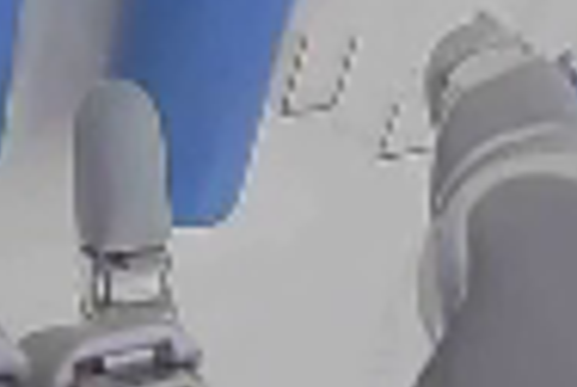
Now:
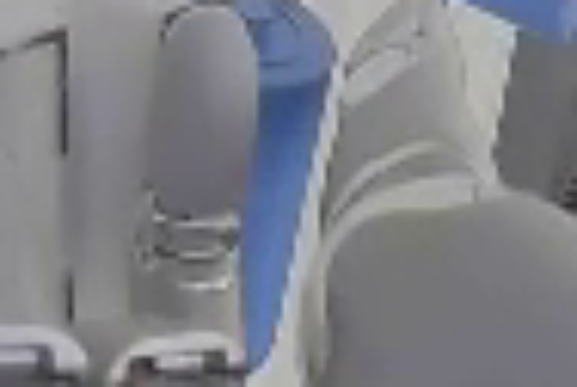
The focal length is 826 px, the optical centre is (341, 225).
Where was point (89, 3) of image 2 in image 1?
out of view
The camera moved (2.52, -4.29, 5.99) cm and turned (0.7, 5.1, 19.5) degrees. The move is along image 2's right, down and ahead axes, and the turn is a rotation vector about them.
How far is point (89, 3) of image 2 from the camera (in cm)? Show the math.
In image 1: out of view, so can't triangulate
Depth by eye: about 13.9 cm
